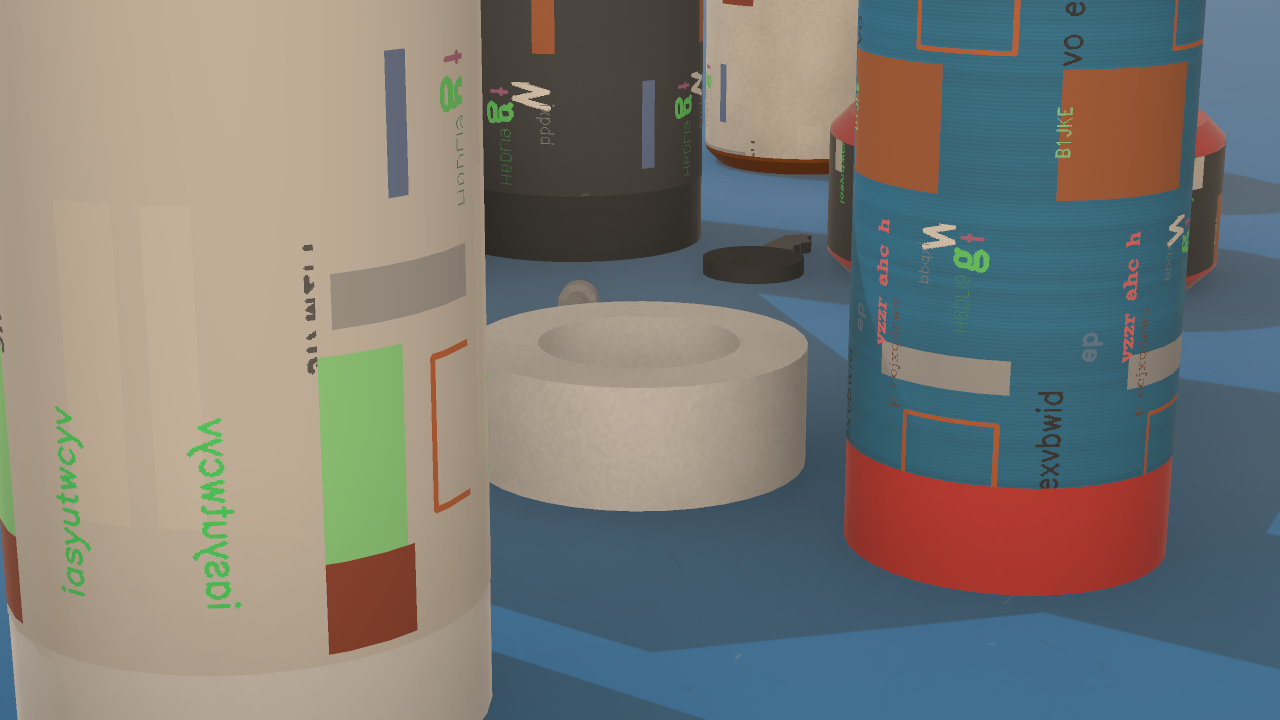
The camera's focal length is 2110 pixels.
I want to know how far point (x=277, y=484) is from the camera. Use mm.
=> Relative to the camera, point (x=277, y=484) sits at a depth of 214 mm.
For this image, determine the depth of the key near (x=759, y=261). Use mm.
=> The camera sees the key near (x=759, y=261) at a depth of 459 mm.
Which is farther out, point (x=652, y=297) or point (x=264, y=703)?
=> Between point (x=652, y=297) and point (x=264, y=703), the object deeper in the scene is point (x=652, y=297).
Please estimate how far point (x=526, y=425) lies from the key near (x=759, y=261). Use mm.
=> Going straight from point (x=526, y=425) to the key near (x=759, y=261) covers 153 mm.
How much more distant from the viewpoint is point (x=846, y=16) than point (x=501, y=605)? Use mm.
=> Depth-wise, point (x=846, y=16) exceeds point (x=501, y=605) by 289 mm.
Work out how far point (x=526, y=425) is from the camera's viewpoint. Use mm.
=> Measured from the camera, point (x=526, y=425) is 315 mm away.
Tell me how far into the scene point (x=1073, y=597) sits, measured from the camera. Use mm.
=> Relative to the camera, point (x=1073, y=597) sits at a depth of 280 mm.
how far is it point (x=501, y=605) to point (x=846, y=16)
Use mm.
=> A string stretched from point (x=501, y=605) to point (x=846, y=16) would measure 323 mm.
